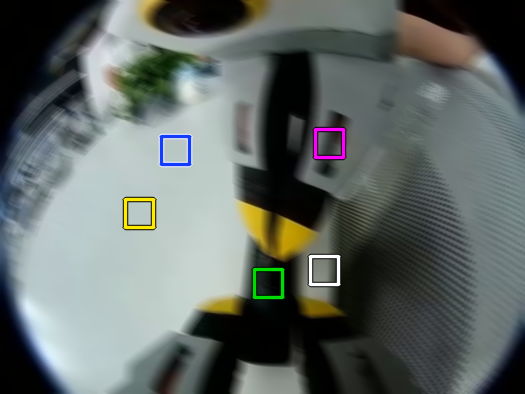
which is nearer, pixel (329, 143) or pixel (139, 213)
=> Pixel (329, 143) is closer to the camera.
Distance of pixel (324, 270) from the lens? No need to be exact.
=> Depth: 5 inches.
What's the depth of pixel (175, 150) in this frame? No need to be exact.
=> 11 inches.
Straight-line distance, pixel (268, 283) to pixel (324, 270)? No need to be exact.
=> ~2 inches
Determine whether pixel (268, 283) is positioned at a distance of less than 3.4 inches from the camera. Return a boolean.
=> False
